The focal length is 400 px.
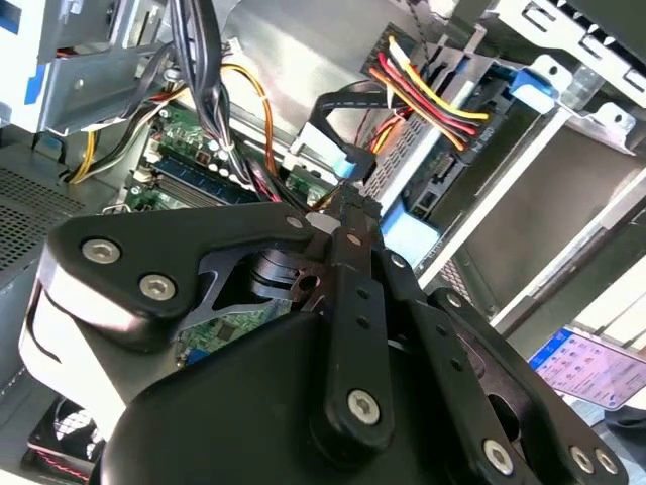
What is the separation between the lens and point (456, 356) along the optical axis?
0.09m

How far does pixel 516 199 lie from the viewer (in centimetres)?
26.6

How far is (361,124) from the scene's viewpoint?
0.955ft

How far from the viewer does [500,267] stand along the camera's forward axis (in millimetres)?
252

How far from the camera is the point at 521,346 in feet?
0.65

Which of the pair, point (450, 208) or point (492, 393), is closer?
point (492, 393)

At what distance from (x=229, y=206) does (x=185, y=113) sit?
0.23 meters

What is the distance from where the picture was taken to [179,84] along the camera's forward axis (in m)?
0.27

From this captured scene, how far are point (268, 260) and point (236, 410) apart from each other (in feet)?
0.17

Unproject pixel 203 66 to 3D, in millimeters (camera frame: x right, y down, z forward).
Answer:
(-57, -84, 192)

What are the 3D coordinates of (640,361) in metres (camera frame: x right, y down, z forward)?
(0.343, 0.130, 0.426)

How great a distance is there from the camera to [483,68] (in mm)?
167

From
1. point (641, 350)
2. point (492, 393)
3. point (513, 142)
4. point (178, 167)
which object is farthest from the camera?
point (641, 350)

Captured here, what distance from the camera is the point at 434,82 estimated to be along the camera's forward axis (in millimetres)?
214

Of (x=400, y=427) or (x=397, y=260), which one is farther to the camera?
(x=397, y=260)

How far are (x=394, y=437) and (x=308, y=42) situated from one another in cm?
28.6

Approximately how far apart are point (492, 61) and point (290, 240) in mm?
121
